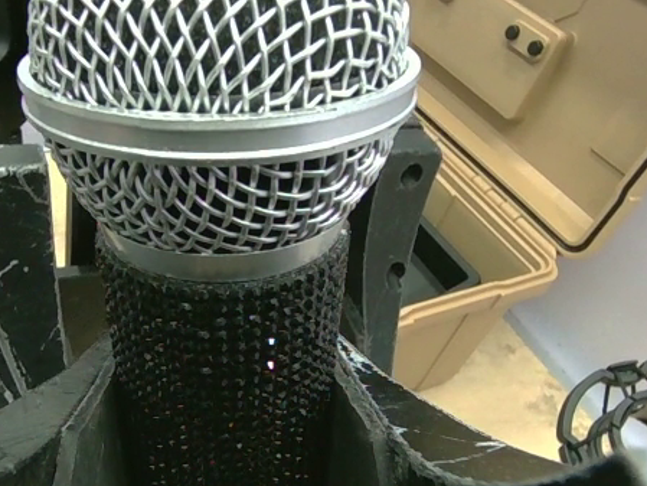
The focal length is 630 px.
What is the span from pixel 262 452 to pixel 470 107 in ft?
1.92

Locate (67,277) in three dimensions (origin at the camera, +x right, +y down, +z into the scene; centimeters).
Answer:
(-7.6, 1.0, 17.8)

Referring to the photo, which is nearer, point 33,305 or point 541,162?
point 33,305

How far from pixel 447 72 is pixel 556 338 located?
0.31m

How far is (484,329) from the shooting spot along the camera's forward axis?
1.910 ft

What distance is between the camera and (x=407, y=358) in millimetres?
540

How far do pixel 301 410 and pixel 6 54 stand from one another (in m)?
0.19

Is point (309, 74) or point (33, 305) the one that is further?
point (33, 305)

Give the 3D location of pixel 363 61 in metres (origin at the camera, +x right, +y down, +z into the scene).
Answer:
(0.004, -0.020, 0.070)

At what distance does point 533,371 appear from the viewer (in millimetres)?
693

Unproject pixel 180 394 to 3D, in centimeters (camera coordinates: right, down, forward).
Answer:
(-2.1, 2.2, 9.0)

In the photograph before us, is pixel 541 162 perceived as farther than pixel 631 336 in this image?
No

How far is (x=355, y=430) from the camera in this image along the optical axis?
0.09 metres

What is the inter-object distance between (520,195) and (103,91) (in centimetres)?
55.3

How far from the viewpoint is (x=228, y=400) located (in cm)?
9.0

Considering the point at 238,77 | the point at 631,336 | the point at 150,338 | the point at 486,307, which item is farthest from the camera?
the point at 631,336

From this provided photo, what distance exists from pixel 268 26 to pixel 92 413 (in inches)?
2.29

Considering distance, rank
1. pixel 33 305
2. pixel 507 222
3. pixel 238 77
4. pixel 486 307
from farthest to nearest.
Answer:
pixel 507 222 → pixel 486 307 → pixel 33 305 → pixel 238 77

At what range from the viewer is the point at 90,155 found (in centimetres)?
6.9

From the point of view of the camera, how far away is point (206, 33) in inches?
2.46

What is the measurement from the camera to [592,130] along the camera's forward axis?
552mm

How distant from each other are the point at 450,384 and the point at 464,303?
0.19 meters

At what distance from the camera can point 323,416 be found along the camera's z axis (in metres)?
0.10
